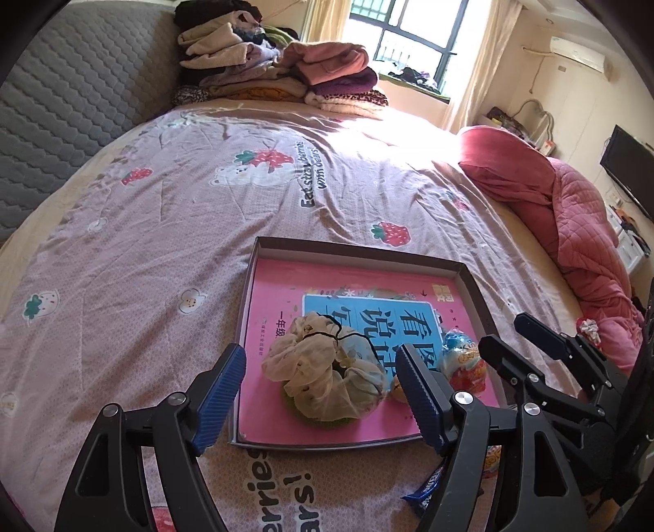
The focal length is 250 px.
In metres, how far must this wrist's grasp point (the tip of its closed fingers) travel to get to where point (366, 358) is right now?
0.077

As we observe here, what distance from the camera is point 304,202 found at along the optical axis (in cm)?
39.1

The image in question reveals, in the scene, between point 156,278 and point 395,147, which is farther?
point 395,147

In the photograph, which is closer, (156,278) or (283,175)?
(156,278)

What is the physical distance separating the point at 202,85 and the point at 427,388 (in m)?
1.271

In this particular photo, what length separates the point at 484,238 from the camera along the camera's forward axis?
1.514 ft

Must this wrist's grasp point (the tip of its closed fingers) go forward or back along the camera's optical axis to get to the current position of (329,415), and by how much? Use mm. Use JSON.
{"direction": "forward", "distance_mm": 40}

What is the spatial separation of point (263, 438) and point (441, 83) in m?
3.728

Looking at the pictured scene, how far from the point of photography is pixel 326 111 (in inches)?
33.99

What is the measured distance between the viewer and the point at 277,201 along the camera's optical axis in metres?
0.379

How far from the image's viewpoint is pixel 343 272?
314 millimetres

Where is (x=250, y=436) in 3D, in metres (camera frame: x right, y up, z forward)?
(-0.059, -0.125, 0.170)

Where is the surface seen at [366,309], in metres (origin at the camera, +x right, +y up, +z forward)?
(0.049, -0.033, 0.283)

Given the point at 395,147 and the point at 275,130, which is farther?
the point at 395,147

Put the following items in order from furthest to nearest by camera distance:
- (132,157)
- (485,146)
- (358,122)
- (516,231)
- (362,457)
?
(358,122)
(485,146)
(516,231)
(132,157)
(362,457)

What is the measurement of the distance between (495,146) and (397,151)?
35.7 cm

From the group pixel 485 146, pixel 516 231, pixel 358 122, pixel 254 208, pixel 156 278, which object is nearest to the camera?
pixel 156 278

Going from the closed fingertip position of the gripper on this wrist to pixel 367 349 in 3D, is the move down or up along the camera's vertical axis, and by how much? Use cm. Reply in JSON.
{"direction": "down", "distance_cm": 2.1}

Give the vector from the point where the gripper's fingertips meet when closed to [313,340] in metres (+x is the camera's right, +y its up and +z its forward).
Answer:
(-0.006, -0.007, 0.044)

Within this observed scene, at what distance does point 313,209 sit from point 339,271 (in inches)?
5.01

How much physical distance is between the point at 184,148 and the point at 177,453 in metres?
0.578

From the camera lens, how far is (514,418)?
0.060 m

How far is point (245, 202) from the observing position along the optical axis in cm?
36.0

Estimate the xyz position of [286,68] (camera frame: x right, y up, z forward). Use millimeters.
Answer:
(-165, 952, 826)

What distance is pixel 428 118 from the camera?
7.313ft

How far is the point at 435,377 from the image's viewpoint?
0.086 meters

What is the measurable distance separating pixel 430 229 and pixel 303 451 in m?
0.403
